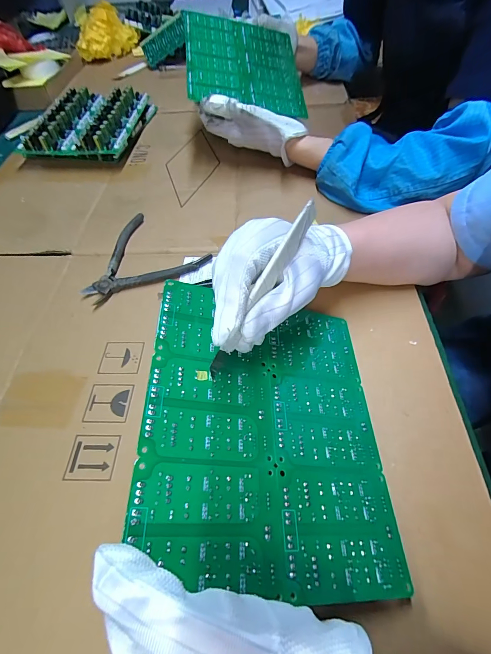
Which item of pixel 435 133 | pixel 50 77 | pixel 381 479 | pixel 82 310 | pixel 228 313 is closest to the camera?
pixel 228 313

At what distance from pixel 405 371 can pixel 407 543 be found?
13.4cm

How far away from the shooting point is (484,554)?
213 millimetres

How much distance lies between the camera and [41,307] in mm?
358

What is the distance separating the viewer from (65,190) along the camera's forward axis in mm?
486

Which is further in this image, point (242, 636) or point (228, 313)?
point (228, 313)

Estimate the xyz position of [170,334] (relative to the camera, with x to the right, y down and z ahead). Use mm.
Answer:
(-56, 5, 236)

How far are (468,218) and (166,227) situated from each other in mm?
340

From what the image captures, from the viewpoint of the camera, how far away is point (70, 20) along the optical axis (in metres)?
1.002

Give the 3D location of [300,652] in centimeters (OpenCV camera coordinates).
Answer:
(2.4, 14.0, 13.6)

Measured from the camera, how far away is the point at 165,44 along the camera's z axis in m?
0.726

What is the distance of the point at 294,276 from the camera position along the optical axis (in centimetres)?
22.5

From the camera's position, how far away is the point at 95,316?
0.344 m

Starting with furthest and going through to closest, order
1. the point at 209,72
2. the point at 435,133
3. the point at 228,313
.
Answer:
1. the point at 209,72
2. the point at 435,133
3. the point at 228,313

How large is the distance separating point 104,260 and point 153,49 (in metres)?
0.651

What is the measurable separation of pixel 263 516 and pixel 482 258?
315mm

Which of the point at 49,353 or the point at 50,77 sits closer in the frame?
the point at 49,353

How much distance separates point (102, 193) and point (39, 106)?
40.1cm

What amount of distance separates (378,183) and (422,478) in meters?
0.352

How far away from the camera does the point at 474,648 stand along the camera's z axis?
0.188 m

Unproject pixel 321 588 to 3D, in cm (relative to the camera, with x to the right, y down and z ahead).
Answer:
(4.3, 14.7, 17.9)

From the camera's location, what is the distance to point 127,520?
166 millimetres
